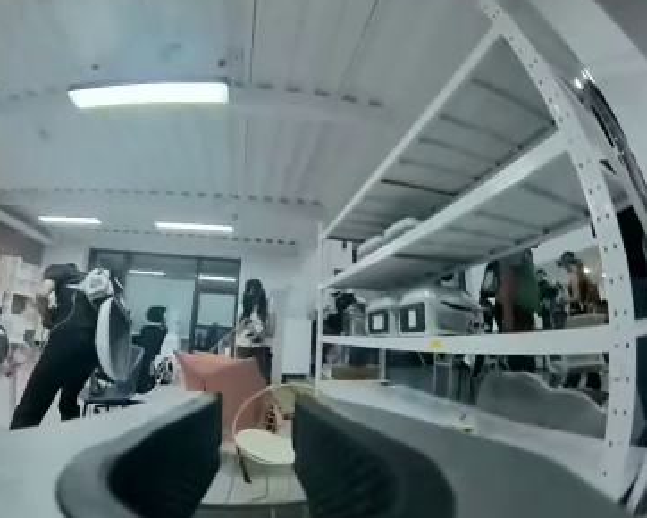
What depth does the camera see pixel x=227, y=368 at? I need it in m.
1.47
Identify the one closer to the camera: pixel x=285, y=147 or pixel x=179, y=58.
pixel x=179, y=58
Has pixel x=252, y=345 got more than 5 m of space between it and the camera? Yes or no?
No.
For this image, is pixel x=272, y=27 less than 3 m away from the camera? Yes or no?
Yes.
What's the depth to pixel x=385, y=29? I need it in m.
1.46
Could you tell me how far apart pixel x=285, y=147 and pixel x=272, y=27 really are? I need it in m.
1.28
